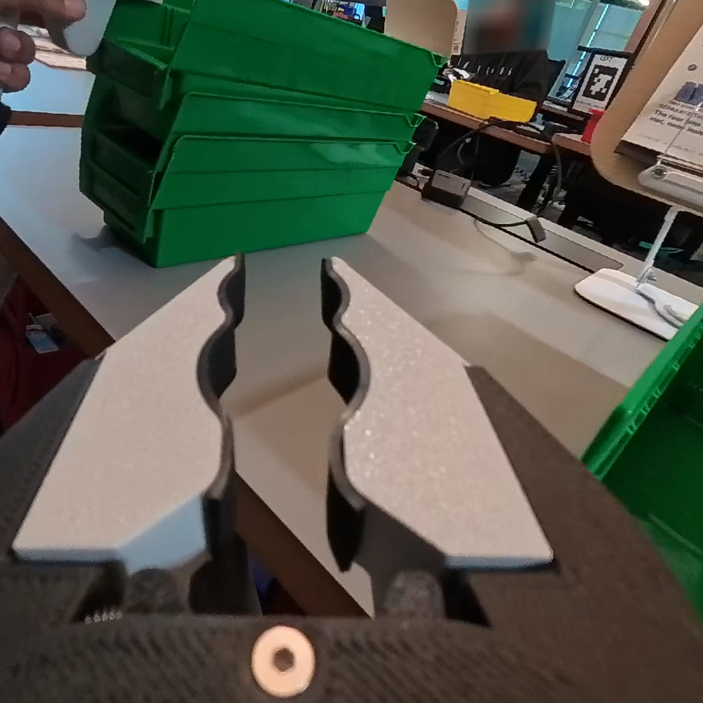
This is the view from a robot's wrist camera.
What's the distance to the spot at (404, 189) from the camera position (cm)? ~75.8 cm.
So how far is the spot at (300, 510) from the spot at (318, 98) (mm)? ~286 mm.
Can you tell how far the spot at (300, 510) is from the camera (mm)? ~234 mm.
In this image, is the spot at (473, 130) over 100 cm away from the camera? Yes.
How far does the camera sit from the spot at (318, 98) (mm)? ~362 mm.
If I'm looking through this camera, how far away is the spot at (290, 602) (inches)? ~10.0 in.
